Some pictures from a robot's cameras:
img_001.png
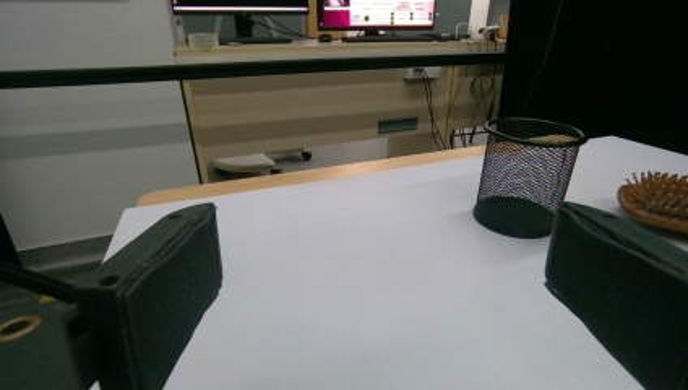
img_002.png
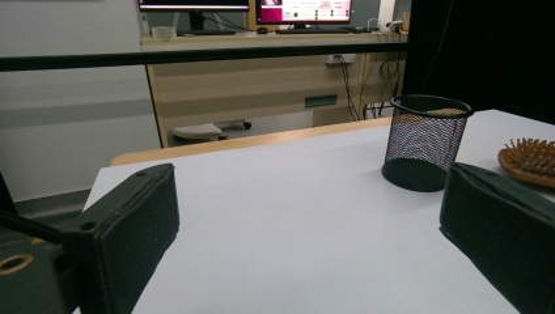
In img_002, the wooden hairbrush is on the right.
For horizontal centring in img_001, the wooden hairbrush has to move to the left.
